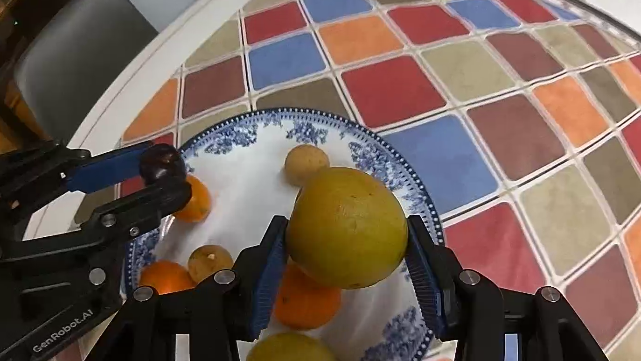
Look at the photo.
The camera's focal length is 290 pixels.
Would you mind estimating how wide the yellow-green fruit at column 345, row 235 is (cm)? Format: JSON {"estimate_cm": 4.1}
Could you figure out which of the yellow-green fruit at column 345, row 235 and the blue-patterned plate at column 379, row 336 is farther away? Format: JSON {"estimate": "blue-patterned plate"}
Find the distance between the blue-patterned plate at column 379, row 336 and the yellow-green fruit at column 345, row 235. Use cm. Format: JSON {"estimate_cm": 8.6}
